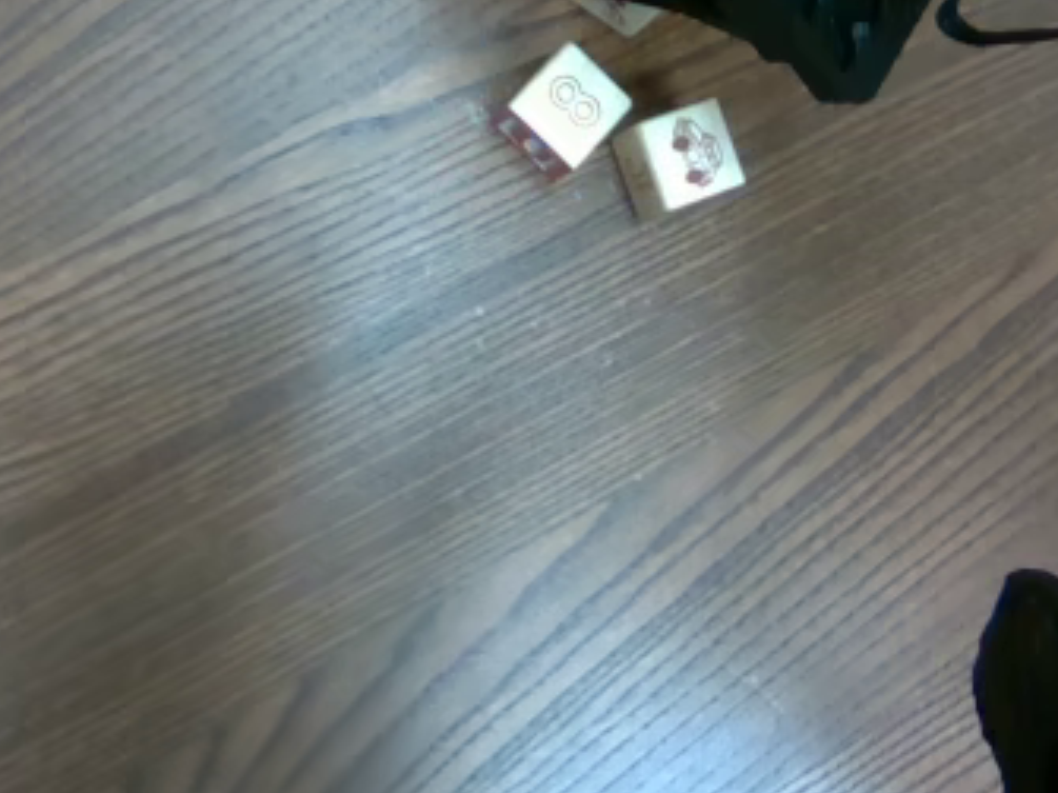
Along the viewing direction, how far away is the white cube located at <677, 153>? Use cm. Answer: around 33.5 cm
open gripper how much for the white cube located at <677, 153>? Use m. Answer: around 0.036 m
